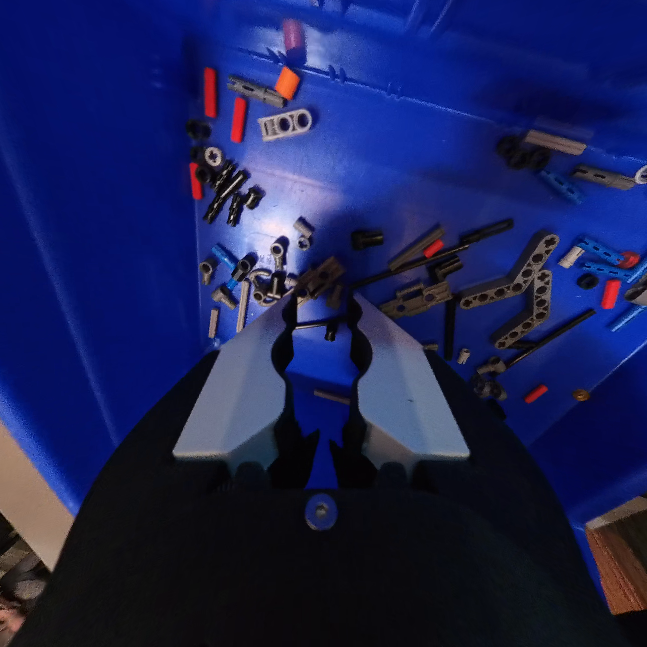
How far into the scene is pixel (5, 184), counting from the camera?
1. 0.04 meters
2. 0.07 meters
Answer: 2
What's the distance to pixel (85, 64) from the camera position?
1. 0.04 meters
2. 0.14 meters
3. 0.08 meters
Answer: 3
How much depth separates pixel (87, 221) from pixel (155, 398)?
1. 0.04 meters
2. 0.07 meters
Answer: 2
hey which is further back, pixel (508, 419) or pixel (51, 41)
1. pixel (508, 419)
2. pixel (51, 41)
Answer: 1
How far away from the viewer does pixel (220, 102) sit?
1. 0.12 meters
2. 0.05 meters
3. 0.03 meters
4. 0.08 meters
Answer: 1
